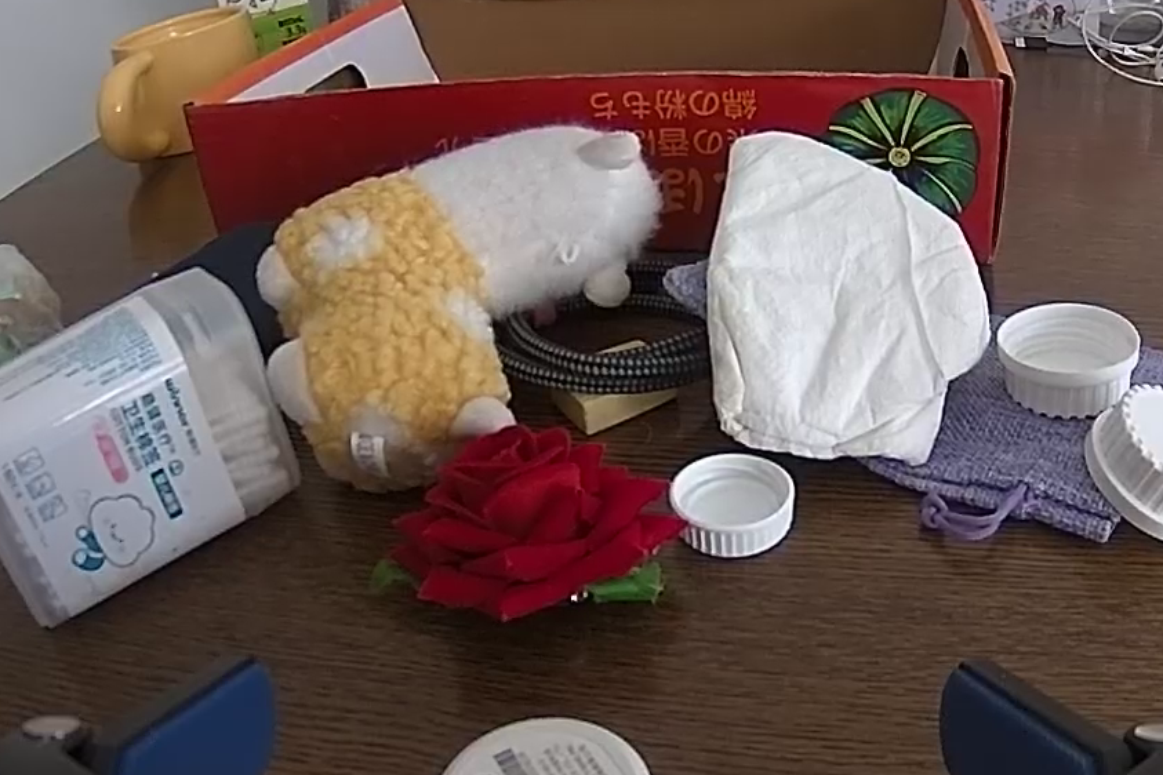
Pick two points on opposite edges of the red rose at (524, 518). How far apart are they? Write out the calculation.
Physical span ≈ 5.8 cm
Endpoints: (399, 569), (636, 474)
Apparent span = sqrt((636 - 399)^2 + (569 - 474)^2) = 255 px
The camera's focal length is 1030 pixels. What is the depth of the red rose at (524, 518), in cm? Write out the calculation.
Depth = focal length * physical span / apparent span = 1030 * 5.8 / 255 = 23.4 cm
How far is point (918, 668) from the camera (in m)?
0.21
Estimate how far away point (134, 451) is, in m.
0.23
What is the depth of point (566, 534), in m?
0.21
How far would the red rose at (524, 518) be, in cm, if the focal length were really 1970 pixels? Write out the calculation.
Depth = focal length * physical span / apparent span = 1970 * 5.8 / 255 = 44.8 cm
